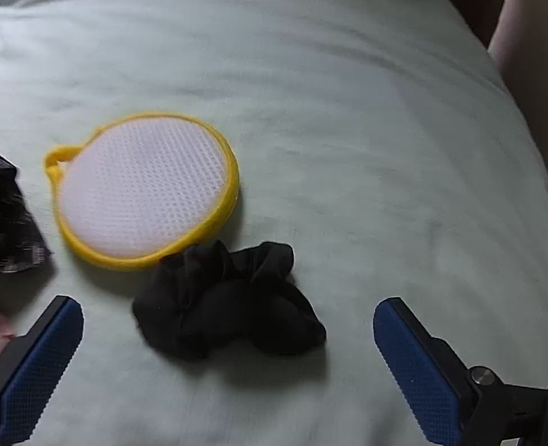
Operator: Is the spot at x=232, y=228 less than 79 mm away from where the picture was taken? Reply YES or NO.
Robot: NO
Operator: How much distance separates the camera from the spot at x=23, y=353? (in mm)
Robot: approx. 71 mm
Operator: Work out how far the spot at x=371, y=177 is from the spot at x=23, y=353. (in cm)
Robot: approx. 19.9 cm
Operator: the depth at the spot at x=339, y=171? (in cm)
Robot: approx. 21.0 cm
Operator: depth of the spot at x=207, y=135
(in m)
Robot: approx. 0.197 m
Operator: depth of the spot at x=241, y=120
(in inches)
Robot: approx. 8.9 in
